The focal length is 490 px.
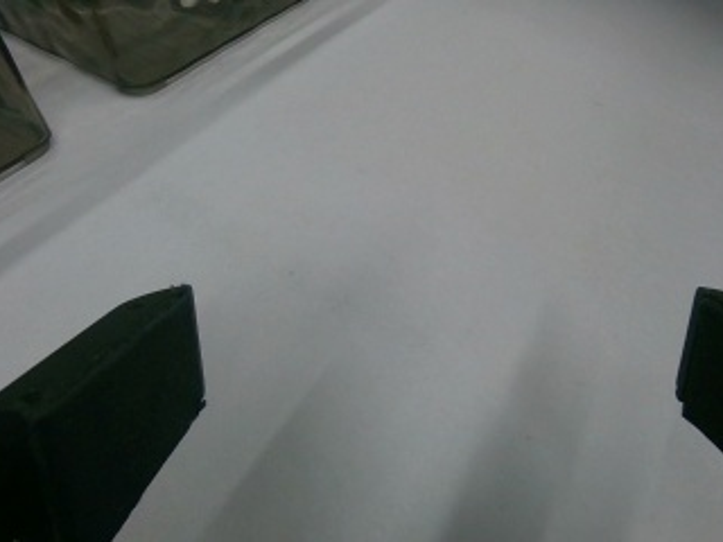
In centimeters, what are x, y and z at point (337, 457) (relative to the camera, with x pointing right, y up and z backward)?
(-0.6, -4.6, -12.0)

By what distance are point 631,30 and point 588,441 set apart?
250mm

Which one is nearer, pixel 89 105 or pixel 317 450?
pixel 317 450

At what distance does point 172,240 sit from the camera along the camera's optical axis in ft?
0.514

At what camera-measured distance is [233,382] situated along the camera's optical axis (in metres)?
0.130

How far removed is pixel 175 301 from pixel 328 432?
6.1cm

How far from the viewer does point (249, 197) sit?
0.556ft

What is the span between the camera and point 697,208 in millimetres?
182

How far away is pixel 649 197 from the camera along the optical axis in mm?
184

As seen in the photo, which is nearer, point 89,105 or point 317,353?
point 317,353

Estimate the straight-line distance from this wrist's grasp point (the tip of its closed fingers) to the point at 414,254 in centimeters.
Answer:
4.9

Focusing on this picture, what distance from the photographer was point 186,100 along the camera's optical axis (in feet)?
0.650

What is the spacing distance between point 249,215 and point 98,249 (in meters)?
0.046

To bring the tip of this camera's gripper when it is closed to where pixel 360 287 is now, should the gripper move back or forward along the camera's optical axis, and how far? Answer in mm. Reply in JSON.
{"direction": "forward", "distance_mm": 38}

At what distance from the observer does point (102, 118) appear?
189 mm

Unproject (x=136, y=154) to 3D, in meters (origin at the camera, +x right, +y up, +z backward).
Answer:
(-0.079, 0.041, -0.179)

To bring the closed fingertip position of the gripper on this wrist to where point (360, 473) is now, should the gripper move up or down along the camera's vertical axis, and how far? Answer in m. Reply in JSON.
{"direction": "down", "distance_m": 0.041}

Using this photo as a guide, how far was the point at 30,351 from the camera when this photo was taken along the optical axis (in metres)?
0.132

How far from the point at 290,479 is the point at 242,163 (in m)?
0.111

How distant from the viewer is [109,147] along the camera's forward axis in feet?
0.590

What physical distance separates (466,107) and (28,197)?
0.545ft

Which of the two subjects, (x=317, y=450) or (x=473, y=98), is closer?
(x=317, y=450)

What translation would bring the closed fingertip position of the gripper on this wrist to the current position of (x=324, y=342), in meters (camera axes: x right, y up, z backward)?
(-0.028, -0.012, -0.026)

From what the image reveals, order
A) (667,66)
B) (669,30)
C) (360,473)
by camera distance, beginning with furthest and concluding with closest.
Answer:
1. (669,30)
2. (667,66)
3. (360,473)

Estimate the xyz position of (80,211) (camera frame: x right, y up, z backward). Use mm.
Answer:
(-89, 19, -162)

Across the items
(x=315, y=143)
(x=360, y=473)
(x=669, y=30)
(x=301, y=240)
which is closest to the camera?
(x=360, y=473)

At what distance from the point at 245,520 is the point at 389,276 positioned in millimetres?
77
